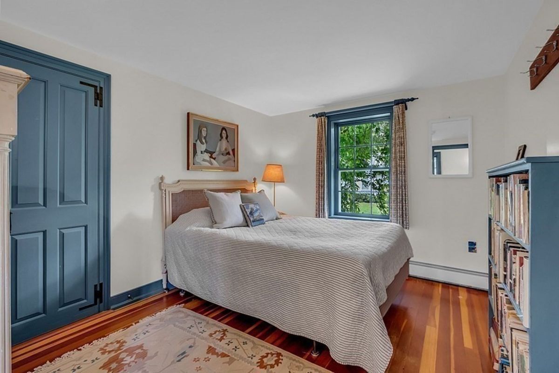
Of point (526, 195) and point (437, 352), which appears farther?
point (437, 352)

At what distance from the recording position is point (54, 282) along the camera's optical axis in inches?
83.3

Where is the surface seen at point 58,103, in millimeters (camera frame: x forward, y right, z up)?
(2139, -1831, 689)

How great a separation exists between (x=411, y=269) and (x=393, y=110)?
2098mm

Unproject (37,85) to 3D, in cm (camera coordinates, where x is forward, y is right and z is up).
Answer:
(202, -190, 79)

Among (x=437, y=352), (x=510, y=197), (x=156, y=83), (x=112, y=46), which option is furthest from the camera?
(x=156, y=83)

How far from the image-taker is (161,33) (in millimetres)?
2045

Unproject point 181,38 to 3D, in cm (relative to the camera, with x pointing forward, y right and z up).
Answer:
(212, -81, 122)

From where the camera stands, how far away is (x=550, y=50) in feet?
5.09

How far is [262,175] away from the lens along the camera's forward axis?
4301 millimetres

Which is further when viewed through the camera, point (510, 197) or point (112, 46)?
point (112, 46)

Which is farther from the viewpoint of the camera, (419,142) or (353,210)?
(353,210)

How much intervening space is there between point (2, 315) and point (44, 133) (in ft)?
6.31

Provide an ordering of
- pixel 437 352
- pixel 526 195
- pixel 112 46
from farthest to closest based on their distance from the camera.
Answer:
pixel 112 46
pixel 437 352
pixel 526 195

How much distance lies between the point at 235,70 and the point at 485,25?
216 centimetres

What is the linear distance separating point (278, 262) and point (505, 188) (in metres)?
1.44

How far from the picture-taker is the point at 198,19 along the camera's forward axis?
187 centimetres

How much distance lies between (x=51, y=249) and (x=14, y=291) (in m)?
0.34

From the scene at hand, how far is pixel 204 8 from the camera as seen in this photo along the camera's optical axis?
1.75 m

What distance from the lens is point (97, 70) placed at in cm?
236

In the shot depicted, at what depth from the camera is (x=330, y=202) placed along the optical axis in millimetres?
4016

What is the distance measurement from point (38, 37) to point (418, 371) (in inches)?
145

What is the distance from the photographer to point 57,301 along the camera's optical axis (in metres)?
2.13
